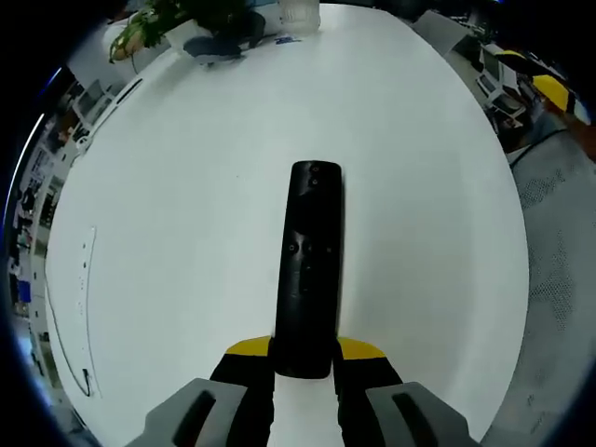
(1) Distance, the surface at (171,365) to the surface at (297,182)? Report lengths in centimeters.
Solution: Around 19.5 cm.
(2) Estimate the camera's range to the surface at (171,365). Report lengths in centimeters.
Solution: About 12.0 cm from the camera.
(3) Give the depth of the surface at (372,235) relative to the camera. Report lengths in centimeters.
Solution: Roughly 14.1 cm from the viewpoint.
(4) Checking: how far is the surface at (156,242) from my camera right now? Report lengths in centimeters.
Solution: About 14.8 cm from the camera.
(5) The surface at (414,154) vs the surface at (297,182): is the first one farther from the camera?
Solution: yes
(6) Given 34 cm, is the surface at (156,153) nearer the camera than that?
Solution: yes
(7) How far apart are the surface at (372,235) and the surface at (156,242) in real space, point to point? Report lengths in centimeters.
Solution: About 19.4 cm apart.
